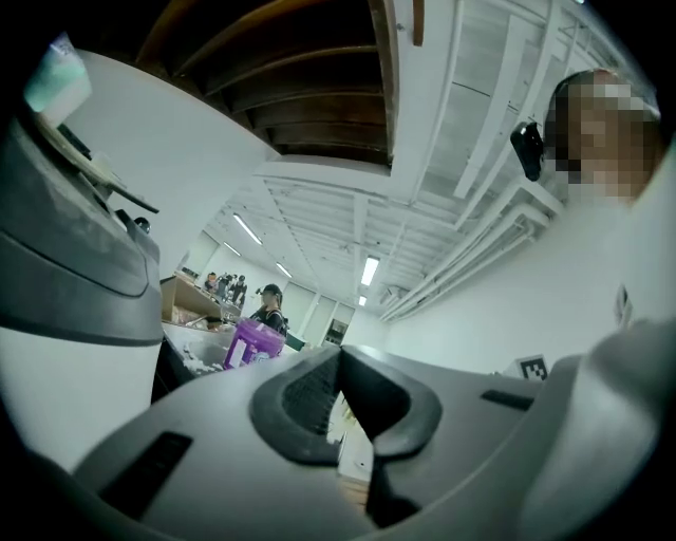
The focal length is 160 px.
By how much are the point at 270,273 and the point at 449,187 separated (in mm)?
4957

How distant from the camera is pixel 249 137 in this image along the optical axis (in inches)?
44.18

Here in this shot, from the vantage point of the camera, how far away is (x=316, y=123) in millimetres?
896

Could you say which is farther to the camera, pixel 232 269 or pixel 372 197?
pixel 232 269

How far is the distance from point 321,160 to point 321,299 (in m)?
4.177

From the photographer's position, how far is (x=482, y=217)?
3.527ft

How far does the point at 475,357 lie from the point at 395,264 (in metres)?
1.911

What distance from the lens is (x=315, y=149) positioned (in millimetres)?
1415

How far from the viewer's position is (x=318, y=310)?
481.8cm

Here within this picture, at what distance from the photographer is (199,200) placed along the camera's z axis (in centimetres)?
102.2

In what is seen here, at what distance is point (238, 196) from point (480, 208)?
150.88 inches

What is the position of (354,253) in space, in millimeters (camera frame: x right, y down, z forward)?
(264, -257, 2779)

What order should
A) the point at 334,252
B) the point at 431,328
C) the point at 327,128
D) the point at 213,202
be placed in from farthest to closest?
the point at 334,252 > the point at 431,328 > the point at 213,202 > the point at 327,128

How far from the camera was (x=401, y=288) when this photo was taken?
3.538 meters

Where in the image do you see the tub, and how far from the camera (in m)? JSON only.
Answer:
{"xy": [254, 343], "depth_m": 0.401}

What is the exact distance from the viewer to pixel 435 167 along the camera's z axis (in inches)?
45.43

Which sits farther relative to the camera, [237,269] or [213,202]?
[237,269]

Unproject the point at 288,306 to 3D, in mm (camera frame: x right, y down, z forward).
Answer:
(-1614, 1260, 4905)
